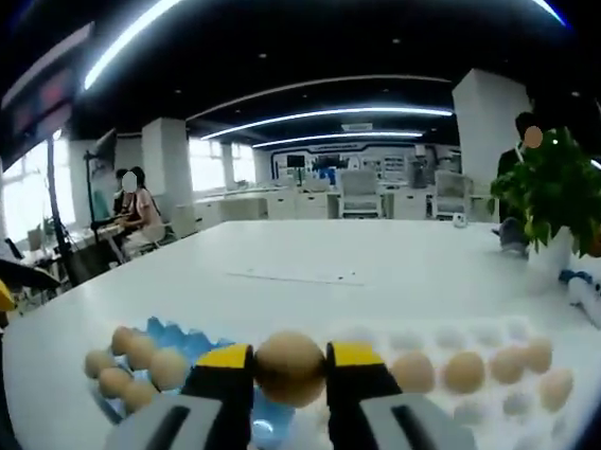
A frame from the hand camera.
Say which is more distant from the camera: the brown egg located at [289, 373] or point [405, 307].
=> Point [405, 307]
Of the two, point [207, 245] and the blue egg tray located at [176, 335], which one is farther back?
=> Point [207, 245]
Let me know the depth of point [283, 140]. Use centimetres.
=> Approx. 578.2 cm
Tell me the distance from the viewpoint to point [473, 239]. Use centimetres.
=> Approx. 56.2 cm
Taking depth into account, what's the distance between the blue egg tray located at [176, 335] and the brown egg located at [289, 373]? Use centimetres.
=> Approx. 21.2 cm
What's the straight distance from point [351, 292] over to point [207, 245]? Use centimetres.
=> Approx. 54.8 cm
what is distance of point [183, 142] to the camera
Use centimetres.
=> Approx. 394.8 cm
